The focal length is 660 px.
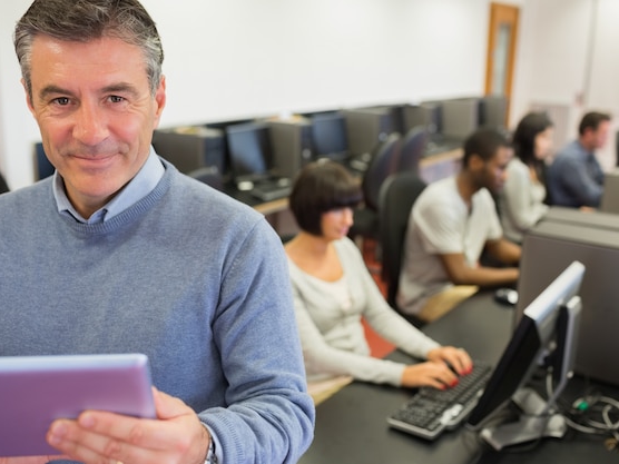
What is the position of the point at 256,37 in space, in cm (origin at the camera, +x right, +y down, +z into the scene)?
(-37, -137, 464)

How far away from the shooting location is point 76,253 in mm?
973

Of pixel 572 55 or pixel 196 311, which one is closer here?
pixel 196 311

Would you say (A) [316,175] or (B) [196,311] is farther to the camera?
(A) [316,175]

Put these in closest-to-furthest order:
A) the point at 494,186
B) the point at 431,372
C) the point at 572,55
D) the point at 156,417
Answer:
1. the point at 156,417
2. the point at 431,372
3. the point at 494,186
4. the point at 572,55

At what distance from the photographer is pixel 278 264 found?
0.95m

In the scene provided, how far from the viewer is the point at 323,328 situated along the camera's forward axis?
199 centimetres

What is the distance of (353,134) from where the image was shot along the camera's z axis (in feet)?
17.5

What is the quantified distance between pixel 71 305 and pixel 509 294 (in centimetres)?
174

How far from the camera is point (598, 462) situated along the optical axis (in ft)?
4.71

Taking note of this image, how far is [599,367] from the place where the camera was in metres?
1.82

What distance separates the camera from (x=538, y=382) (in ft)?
5.95

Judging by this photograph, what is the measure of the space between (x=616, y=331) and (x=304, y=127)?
2.91 metres

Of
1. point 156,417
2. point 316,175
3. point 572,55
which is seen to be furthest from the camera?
point 572,55

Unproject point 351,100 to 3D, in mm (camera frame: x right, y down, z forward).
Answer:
(365, -1149, 5776)

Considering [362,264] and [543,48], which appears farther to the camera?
[543,48]

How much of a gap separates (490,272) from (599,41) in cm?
627

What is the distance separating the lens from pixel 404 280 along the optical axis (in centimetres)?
268

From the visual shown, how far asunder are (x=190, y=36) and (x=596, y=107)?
565cm

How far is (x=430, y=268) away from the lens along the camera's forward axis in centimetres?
266

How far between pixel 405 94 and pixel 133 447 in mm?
6201

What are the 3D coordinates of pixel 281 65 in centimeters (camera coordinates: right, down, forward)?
(-21, -125, 494)

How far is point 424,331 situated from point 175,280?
4.27 ft
